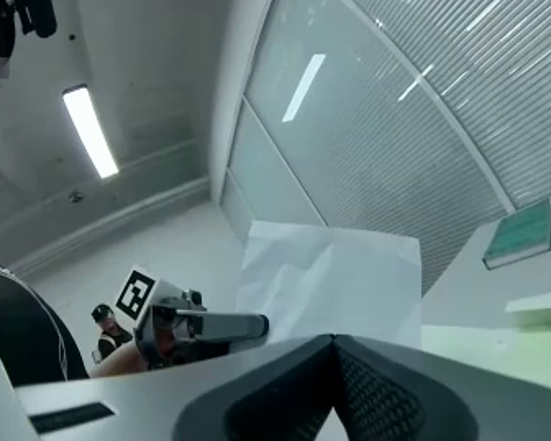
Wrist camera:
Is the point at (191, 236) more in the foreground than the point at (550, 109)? no
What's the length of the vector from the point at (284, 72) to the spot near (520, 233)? I'd say 1521 mm.
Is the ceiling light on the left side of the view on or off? Switched on
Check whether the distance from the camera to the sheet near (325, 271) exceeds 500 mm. no
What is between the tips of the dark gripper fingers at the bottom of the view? The fingertips meet with no object clearly visible between them, though a pale sheet is just beyond them.
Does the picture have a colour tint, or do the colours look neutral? The picture has a cool, greenish-blue tint.
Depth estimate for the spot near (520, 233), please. Depth: 410 mm.
